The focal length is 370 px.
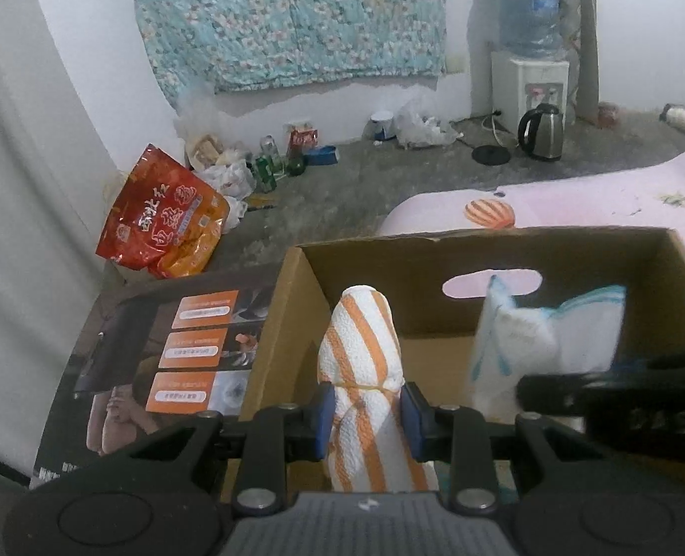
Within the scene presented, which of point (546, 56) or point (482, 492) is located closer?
point (482, 492)

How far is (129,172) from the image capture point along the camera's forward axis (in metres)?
1.09

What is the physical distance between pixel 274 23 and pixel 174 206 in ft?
2.69

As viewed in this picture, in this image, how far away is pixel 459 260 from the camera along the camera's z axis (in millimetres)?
258

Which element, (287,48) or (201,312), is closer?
(201,312)

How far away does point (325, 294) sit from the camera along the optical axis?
0.30m

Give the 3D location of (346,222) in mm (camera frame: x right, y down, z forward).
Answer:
(11, -180, 1190)

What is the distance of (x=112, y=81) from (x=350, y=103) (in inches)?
38.90

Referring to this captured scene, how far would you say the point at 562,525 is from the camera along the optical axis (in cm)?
4.3

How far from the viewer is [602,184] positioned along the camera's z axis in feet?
1.35

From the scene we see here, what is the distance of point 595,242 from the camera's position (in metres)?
0.23

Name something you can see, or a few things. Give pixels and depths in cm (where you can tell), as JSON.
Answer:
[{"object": "cardboard box", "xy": [284, 323], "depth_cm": 22.8}, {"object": "orange-striped towel roll", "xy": [360, 362], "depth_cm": 14.3}, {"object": "red snack bag", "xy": [164, 218], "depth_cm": 116.0}, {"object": "pink mat", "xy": [612, 203], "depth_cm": 38.3}, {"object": "white-and-blue soft pack", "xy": [507, 341]}]

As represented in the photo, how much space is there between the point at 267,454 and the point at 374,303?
0.314 ft

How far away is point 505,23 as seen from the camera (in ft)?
3.69

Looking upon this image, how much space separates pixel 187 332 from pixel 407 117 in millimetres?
1282

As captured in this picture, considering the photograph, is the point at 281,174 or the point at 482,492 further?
the point at 281,174

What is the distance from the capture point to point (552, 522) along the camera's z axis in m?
0.04

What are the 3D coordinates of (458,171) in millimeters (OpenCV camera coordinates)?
(416, -394, 1273)
